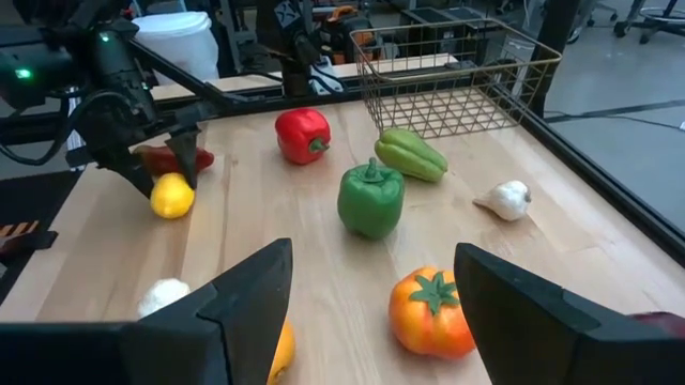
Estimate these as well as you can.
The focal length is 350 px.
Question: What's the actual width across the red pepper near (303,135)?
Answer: approximately 80 millimeters

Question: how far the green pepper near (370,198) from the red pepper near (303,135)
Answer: approximately 179 millimeters

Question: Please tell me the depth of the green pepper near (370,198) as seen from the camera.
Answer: approximately 364 millimeters

